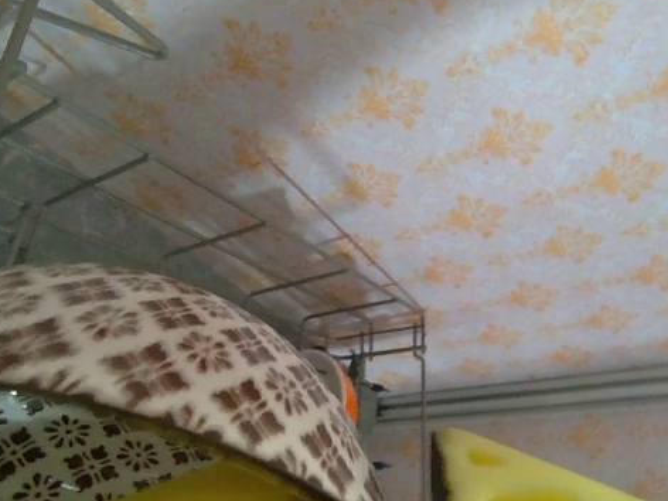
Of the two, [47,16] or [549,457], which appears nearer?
[47,16]

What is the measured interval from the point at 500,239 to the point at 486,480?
44.9 cm

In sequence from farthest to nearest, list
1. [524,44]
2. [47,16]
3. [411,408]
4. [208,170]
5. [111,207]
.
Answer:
1. [411,408]
2. [111,207]
3. [208,170]
4. [47,16]
5. [524,44]

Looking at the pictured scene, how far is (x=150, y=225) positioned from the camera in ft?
1.812

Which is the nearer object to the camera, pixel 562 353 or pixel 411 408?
pixel 562 353

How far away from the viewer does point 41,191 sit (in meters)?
0.470

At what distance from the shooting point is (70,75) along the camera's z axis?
419 millimetres

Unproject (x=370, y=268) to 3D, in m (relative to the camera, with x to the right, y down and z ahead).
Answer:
(0.037, 0.018, 0.569)

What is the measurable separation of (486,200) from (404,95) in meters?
0.125

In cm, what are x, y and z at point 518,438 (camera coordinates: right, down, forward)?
(24.3, 24.7, 71.5)

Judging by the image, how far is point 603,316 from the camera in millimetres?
573

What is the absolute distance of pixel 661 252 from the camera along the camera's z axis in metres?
0.473

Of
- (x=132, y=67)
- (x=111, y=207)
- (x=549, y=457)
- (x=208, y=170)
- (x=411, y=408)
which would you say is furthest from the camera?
(x=411, y=408)

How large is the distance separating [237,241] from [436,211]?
20.5cm

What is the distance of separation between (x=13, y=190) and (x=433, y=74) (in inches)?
13.22

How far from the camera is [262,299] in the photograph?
2.117 ft

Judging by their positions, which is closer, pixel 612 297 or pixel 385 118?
pixel 385 118

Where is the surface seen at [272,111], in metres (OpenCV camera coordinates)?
(-0.045, -0.103, 0.417)

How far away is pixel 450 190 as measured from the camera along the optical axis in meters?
0.456

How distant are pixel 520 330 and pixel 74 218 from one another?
47.1 cm

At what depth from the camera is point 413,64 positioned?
36.4cm

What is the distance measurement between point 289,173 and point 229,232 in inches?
4.44

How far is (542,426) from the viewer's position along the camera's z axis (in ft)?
2.312
